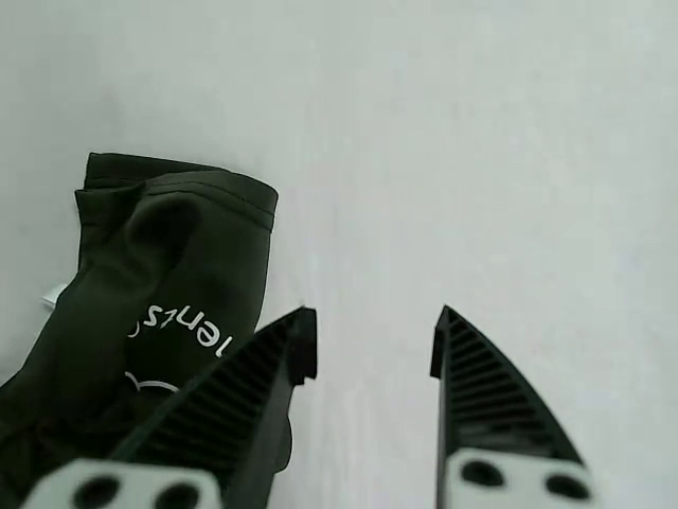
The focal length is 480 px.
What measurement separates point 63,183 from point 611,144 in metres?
0.283

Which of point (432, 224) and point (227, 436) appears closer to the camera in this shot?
point (227, 436)

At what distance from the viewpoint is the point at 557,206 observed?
0.765 feet

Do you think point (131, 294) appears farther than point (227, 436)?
Yes

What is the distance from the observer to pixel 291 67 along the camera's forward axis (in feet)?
0.805

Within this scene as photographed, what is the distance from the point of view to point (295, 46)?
245 millimetres

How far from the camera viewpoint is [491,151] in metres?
0.236

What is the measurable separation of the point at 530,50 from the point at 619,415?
0.598ft

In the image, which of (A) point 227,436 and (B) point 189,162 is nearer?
(A) point 227,436

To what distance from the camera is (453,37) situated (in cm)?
23.6

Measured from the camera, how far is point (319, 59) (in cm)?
24.4

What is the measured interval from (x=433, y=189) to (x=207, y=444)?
0.602 feet

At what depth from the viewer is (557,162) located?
23.2 cm

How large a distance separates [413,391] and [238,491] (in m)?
0.181

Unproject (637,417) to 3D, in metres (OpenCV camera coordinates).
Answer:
(0.146, 0.079, 0.234)

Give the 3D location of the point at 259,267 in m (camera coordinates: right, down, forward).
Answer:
(-0.039, 0.006, 0.235)

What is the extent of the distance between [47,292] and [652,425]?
32.3cm

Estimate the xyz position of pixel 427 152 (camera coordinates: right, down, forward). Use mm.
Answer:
(44, -52, 239)

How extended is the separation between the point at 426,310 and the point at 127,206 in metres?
0.161

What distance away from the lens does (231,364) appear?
0.342ft

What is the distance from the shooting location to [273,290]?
0.252 m
